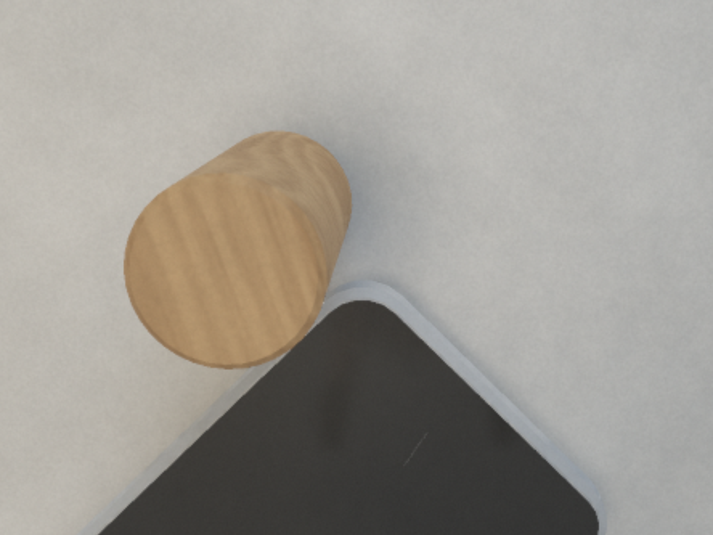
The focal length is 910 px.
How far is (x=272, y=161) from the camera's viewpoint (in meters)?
0.14

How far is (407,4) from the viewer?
16.4cm

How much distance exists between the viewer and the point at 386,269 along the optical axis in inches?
6.95

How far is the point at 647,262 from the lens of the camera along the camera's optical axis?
0.17 meters

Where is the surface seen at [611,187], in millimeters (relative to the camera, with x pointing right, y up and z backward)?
(48, 15, -170)

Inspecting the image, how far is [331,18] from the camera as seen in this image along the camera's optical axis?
0.542ft

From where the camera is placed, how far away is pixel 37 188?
0.579 feet

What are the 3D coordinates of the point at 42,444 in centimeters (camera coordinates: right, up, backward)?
(-6.3, -3.6, -19.0)

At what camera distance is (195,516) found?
0.600 ft

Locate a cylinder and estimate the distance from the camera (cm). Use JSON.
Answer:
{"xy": [240, 251], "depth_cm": 12.1}

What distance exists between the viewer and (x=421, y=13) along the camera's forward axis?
16.4 centimetres
